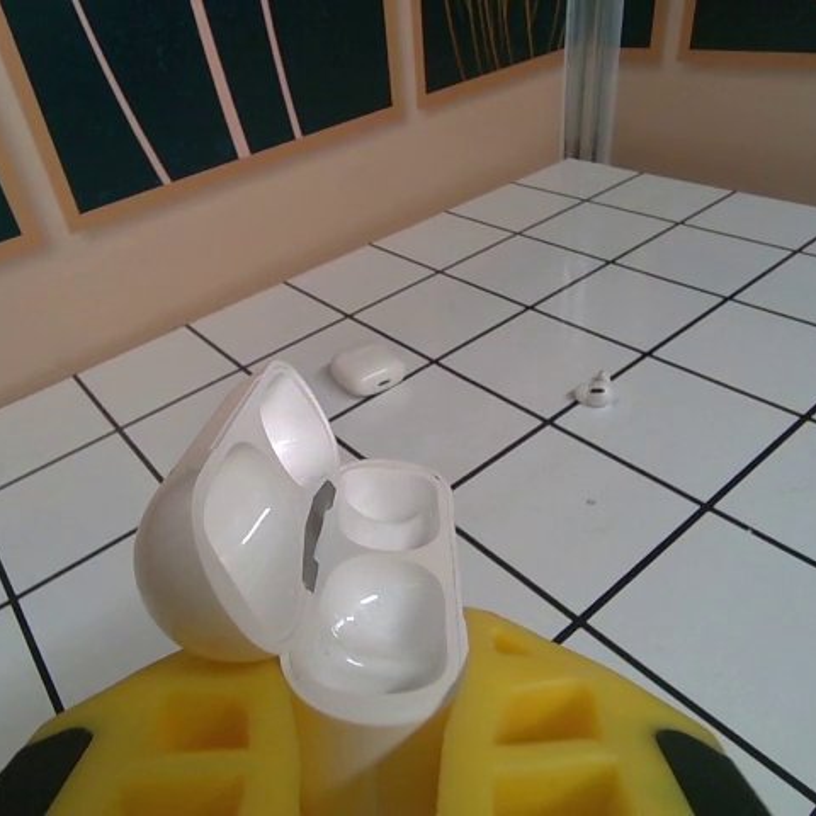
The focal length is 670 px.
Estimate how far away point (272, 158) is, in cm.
57.0
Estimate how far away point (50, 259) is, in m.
0.492
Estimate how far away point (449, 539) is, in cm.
9.8
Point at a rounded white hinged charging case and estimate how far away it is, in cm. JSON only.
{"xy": [250, 573], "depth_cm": 7.4}
